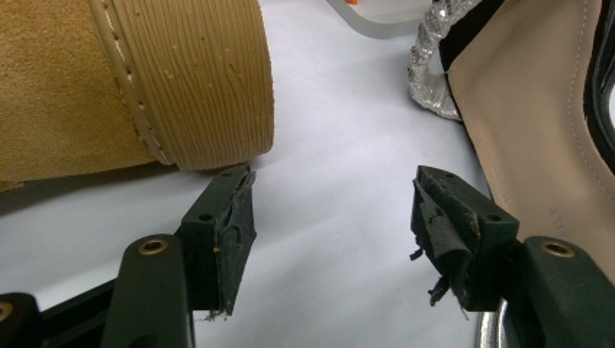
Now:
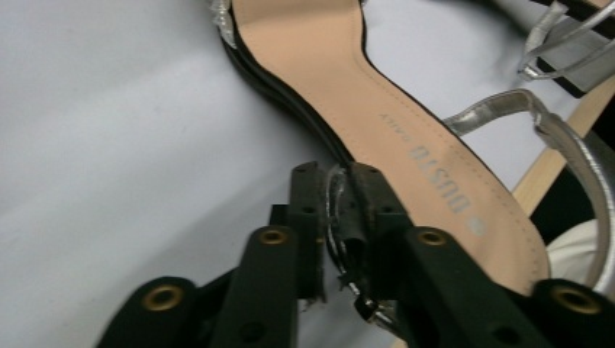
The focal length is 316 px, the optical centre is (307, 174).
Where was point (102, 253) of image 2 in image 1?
[399, 265]
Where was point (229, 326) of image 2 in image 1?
on the gripper
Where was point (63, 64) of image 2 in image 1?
[351, 114]
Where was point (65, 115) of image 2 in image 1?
[358, 151]
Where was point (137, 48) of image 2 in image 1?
[399, 107]
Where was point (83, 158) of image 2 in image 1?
[374, 185]
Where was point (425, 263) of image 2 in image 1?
on the gripper
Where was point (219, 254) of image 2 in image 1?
hidden
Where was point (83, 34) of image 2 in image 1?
[361, 94]
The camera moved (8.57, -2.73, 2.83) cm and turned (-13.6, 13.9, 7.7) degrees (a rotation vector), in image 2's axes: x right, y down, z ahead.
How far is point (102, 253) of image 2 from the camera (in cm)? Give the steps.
In image 1: (399, 265)
Lens distortion: small
With the camera's turn undone = (399, 265) rotated by (13.6, -13.9, -7.7) degrees = (324, 178)
Shift in x = 324 - 102 = 222 px
Pixels from centre = 324 - 307 = 17 px
Depth = (focal length × move right - pixels from centre × move ahead) / shift = (316 × 8.57 - 17 × 2.83) / 222 = (2708.12 - 48.11) / 222 = 2660.01 / 222 = 12.0 cm
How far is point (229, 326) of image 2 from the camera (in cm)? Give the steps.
In image 1: it moves with the camera, so can't triangulate
Estimated depth ≈ 5.0 cm
